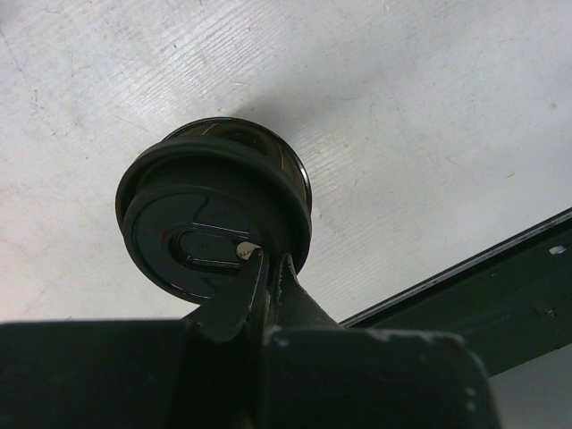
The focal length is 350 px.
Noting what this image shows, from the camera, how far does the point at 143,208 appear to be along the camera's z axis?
0.139 meters

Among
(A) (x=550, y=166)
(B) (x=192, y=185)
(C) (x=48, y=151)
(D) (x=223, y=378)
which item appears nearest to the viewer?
(D) (x=223, y=378)

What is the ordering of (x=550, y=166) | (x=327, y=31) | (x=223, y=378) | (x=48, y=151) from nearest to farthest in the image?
(x=223, y=378) < (x=327, y=31) < (x=48, y=151) < (x=550, y=166)

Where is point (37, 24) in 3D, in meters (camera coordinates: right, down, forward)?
(-0.160, -0.126, 0.227)

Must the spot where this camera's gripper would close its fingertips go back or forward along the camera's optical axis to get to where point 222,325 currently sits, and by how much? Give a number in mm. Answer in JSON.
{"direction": "back", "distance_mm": 77}

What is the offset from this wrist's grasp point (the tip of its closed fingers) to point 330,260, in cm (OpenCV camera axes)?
(4.5, 2.0, 16.0)

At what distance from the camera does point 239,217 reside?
0.138m

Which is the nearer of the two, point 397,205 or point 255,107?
point 255,107

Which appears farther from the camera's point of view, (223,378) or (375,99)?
(375,99)

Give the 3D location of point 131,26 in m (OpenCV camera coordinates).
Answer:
(-0.101, -0.127, 0.230)

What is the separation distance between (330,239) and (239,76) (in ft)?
0.485

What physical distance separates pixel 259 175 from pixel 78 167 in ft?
0.642

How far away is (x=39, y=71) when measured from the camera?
23.8 cm

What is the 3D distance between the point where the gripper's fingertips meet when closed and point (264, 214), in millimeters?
23

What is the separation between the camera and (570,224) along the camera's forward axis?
0.308 m

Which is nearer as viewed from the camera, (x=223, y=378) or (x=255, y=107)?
(x=223, y=378)

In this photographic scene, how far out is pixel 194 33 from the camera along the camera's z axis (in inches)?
9.18

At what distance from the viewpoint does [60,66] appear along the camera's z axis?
23.7 cm

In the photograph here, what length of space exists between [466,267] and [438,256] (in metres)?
0.031

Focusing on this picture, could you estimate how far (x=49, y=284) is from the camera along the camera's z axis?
305 mm

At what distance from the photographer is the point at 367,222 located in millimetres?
295

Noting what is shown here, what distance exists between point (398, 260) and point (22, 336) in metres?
0.308

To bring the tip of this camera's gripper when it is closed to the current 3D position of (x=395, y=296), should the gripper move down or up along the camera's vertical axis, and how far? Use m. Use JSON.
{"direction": "down", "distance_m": 0.056}

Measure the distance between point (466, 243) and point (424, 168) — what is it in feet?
0.276

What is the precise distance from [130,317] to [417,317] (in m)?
0.273

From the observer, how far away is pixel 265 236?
0.142m

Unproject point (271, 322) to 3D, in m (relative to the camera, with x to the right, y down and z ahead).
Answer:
(-0.003, 0.023, 0.078)
